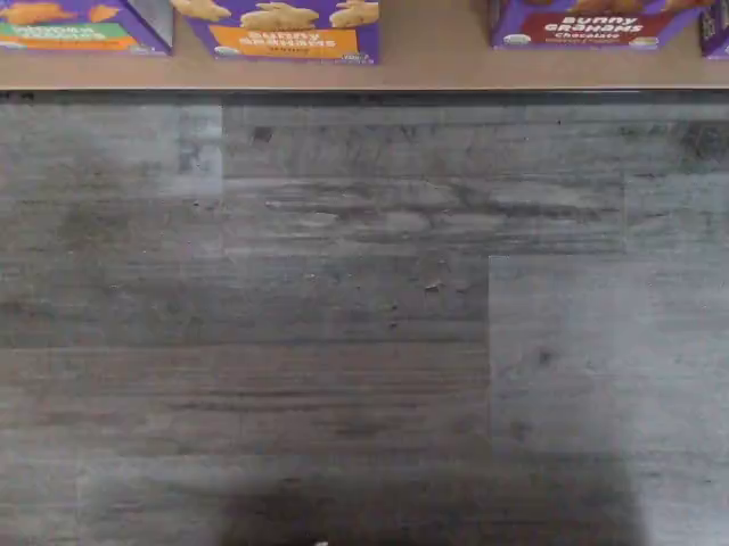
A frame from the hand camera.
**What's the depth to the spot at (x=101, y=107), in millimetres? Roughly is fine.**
approximately 646mm

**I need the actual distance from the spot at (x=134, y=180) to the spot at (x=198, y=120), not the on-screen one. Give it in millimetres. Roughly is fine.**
approximately 82mm

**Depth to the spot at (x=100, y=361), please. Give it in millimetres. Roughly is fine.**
approximately 648mm

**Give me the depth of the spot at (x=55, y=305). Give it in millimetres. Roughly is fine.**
approximately 648mm

